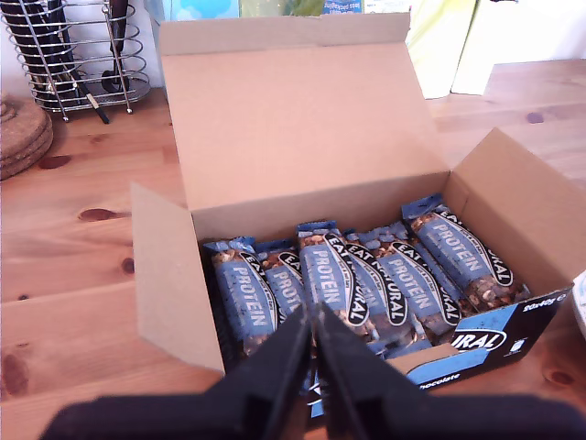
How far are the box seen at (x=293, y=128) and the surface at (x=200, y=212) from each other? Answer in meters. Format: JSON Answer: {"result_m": 0.106}
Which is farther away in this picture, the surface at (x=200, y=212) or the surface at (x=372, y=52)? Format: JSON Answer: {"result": "surface at (x=372, y=52)"}
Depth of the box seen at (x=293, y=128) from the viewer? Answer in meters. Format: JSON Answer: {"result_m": 0.348}
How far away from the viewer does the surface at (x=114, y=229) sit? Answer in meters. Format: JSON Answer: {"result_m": 0.418}
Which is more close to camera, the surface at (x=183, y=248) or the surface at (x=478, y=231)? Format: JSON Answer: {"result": "surface at (x=183, y=248)"}
